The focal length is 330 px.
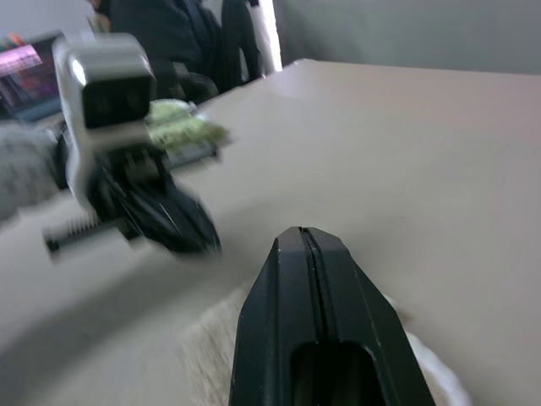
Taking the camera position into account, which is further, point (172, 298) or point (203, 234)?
point (172, 298)

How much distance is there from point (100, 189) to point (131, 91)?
0.065 m

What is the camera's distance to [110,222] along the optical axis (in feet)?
0.672

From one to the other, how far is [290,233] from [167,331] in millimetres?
196

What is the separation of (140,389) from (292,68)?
2.665ft

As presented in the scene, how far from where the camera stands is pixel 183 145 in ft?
1.688

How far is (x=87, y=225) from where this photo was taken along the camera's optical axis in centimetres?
20.3

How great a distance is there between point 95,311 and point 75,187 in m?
0.126

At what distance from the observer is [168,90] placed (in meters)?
0.215

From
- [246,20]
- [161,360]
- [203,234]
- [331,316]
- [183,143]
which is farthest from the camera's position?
[246,20]

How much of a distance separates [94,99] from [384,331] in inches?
7.23

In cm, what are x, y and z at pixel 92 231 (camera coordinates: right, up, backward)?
(-10.4, -1.6, -20.0)

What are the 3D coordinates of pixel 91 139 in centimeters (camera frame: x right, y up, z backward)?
(-10.5, 3.9, -20.0)

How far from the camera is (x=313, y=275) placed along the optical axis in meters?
0.069

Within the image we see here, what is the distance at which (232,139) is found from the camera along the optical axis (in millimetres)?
534

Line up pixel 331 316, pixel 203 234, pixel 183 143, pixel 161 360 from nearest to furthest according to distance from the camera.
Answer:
pixel 331 316 < pixel 203 234 < pixel 161 360 < pixel 183 143

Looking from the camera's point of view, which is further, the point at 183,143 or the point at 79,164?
the point at 183,143

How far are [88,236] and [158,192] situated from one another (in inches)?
1.99

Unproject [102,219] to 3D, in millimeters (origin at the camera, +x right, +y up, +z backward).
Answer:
(-101, -9, -205)

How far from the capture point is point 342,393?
2.37 inches

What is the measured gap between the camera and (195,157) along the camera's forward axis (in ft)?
0.778

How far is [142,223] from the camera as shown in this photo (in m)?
0.184

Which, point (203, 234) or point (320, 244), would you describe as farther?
point (203, 234)
